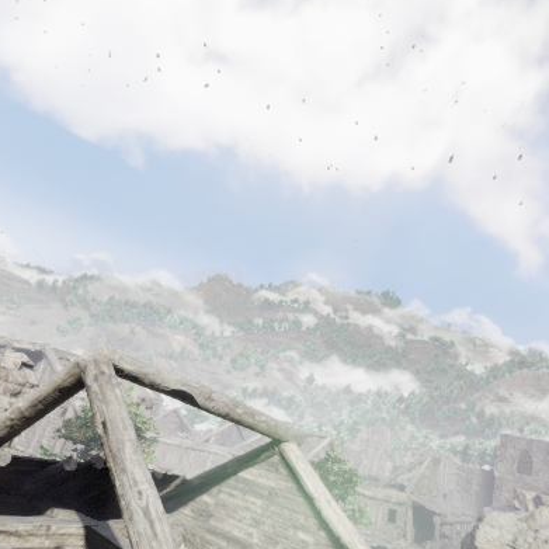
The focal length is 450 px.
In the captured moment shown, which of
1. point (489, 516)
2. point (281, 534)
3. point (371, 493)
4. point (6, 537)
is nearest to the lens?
point (6, 537)

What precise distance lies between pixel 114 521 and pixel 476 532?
13.3 m

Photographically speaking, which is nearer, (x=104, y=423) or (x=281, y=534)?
(x=104, y=423)

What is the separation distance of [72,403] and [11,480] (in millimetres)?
17843

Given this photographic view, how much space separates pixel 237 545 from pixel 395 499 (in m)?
24.3

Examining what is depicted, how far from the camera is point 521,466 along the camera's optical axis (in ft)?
167

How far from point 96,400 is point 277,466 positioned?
4885mm

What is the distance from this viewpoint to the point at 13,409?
791cm

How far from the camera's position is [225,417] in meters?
8.90

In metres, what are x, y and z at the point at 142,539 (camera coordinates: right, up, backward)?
(-1.41, -2.91, -4.71)

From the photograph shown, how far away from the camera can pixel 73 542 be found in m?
8.40

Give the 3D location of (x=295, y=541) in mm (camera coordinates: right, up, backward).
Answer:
(442, -5496, -8534)

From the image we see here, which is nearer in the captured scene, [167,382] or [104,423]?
[104,423]

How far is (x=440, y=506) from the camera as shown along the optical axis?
31073mm

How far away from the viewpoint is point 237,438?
58547mm

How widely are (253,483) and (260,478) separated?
0.22 metres

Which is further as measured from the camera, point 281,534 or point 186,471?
point 186,471

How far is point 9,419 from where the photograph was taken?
25.9ft

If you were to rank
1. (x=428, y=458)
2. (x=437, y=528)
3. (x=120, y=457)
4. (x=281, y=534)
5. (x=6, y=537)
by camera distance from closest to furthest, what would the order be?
(x=120, y=457)
(x=6, y=537)
(x=281, y=534)
(x=437, y=528)
(x=428, y=458)

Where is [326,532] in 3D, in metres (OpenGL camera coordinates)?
(1.04, -5.16, -8.23)

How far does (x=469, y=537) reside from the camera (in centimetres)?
1631

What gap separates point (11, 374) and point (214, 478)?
568cm

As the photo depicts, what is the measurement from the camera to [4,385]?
1168 cm
